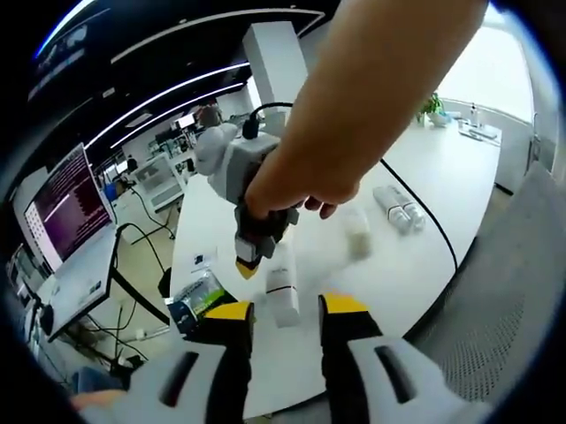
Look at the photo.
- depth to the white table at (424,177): 399mm.
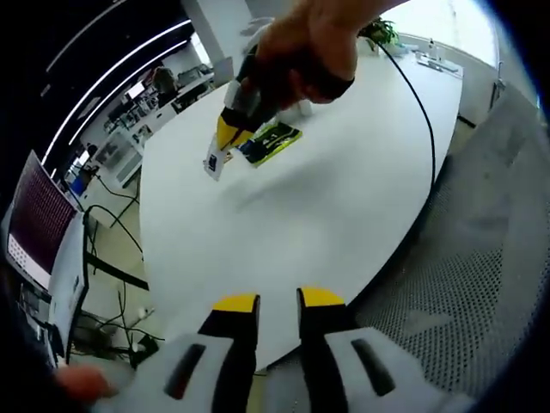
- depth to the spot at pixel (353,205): 218mm.
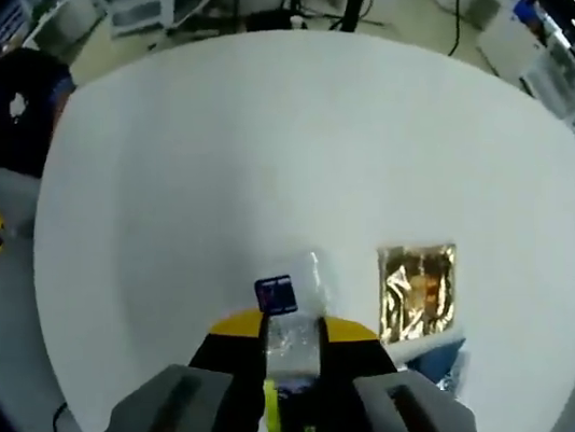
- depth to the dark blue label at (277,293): 120mm.
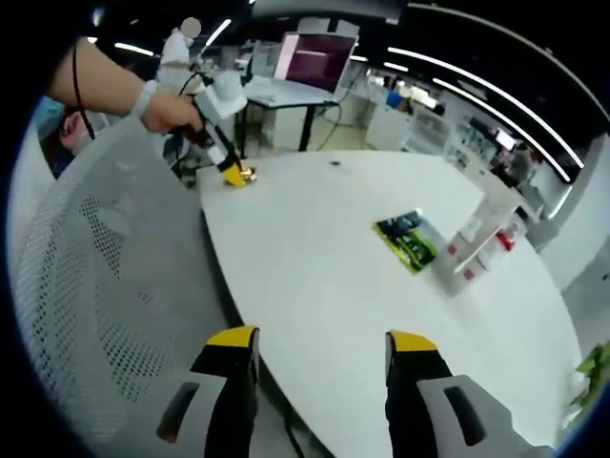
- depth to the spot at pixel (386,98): 2309mm.
